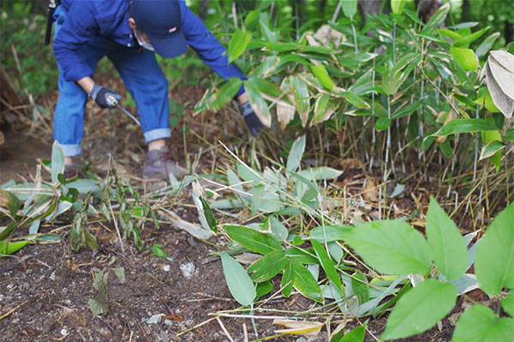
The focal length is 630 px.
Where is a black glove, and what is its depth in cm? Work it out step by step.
Position in the image: (251, 119)
Edges: (244, 103), (258, 134)
Size in the image = sqrt((258 - 244)^2 + (134 - 103)^2) = 34 px
Physical size ≈ 12.3 cm
Depth = focal length * physical size / size in the image = 630 * 12.3 / 34 = 227.9 cm
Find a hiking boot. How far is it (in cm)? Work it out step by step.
Position in the image: (162, 166)
Edges: (145, 162), (188, 173)
Size in the image = sqrt((188 - 145)^2 + (173 - 162)^2) = 44 px
Physical size ≈ 16.2 cm
Depth = focal length * physical size / size in the image = 630 * 16.2 / 44 = 232.0 cm
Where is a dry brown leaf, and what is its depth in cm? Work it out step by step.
Position in the image: (499, 94)
Edges: (485, 67), (511, 116)
Size in the image = sqrt((511 - 485)^2 + (116 - 67)^2) = 55 px
Physical size ≈ 13.2 cm
Depth = focal length * physical size / size in the image = 630 * 13.2 / 55 = 151.2 cm
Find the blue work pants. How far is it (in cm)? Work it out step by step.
Position in the image: (134, 81)
Edges: (57, 103), (165, 79)
Size in the image = sqrt((165 - 57)^2 + (103 - 79)^2) = 111 px
Physical size ≈ 40.9 cm
Depth = focal length * physical size / size in the image = 630 * 40.9 / 111 = 232.1 cm
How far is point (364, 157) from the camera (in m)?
2.243
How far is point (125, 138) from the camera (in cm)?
268.7
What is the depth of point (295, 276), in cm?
160.9
